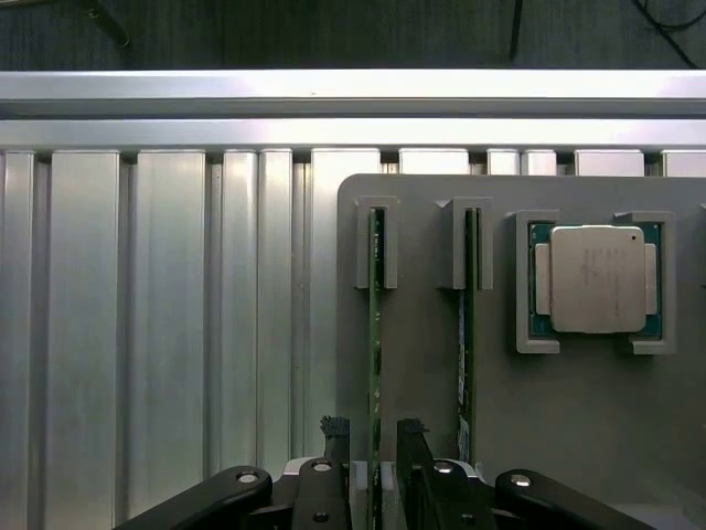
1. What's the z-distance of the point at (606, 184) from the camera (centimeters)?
About 18.9cm.
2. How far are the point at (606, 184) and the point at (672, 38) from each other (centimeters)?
About 123.2cm.
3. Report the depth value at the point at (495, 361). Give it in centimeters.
Its depth is about 18.4cm.
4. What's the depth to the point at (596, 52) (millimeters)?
It's roughly 1059mm from the lens.
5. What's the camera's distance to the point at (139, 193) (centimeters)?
Its depth is about 19.6cm.
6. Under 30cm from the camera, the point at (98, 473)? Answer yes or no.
Yes
